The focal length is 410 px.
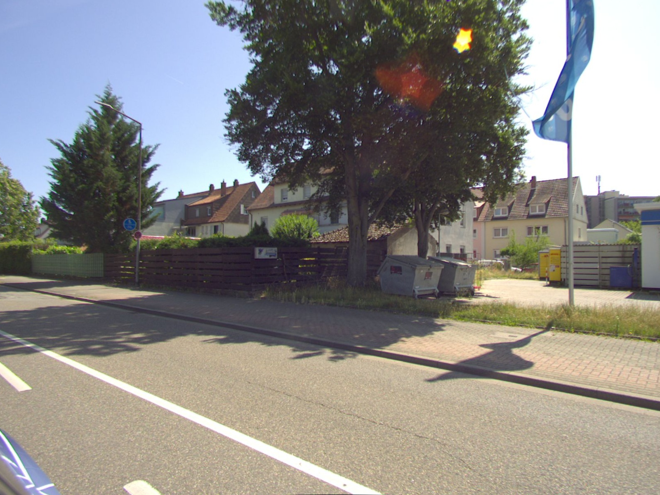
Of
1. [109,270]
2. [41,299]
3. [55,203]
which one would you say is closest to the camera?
[41,299]

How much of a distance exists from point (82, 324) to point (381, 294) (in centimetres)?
878

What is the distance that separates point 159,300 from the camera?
1504 cm

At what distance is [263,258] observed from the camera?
50.5 feet

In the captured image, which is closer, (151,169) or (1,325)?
(1,325)

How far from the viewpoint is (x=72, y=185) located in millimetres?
21812

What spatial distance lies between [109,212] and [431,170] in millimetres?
18767

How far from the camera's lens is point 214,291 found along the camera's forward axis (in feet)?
54.7

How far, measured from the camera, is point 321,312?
11242 millimetres

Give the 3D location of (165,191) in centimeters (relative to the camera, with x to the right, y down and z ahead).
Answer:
(-1040, -347, 2634)

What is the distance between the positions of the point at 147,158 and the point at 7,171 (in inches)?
621

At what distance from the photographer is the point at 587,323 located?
820cm

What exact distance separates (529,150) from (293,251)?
933 cm

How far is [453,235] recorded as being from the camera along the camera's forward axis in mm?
36066

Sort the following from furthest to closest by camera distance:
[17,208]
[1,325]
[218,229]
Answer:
[218,229], [17,208], [1,325]

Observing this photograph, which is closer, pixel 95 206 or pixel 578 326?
pixel 578 326

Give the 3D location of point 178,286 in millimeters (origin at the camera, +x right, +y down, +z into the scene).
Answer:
(-6782, 1693, 18653)

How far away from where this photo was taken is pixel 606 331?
7790mm

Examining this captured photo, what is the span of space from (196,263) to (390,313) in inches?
413

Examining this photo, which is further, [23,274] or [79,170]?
[23,274]

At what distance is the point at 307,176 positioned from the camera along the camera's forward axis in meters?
20.1

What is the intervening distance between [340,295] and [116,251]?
1657 cm

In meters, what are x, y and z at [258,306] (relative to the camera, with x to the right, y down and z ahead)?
(-2.19, 1.78, 12.81)
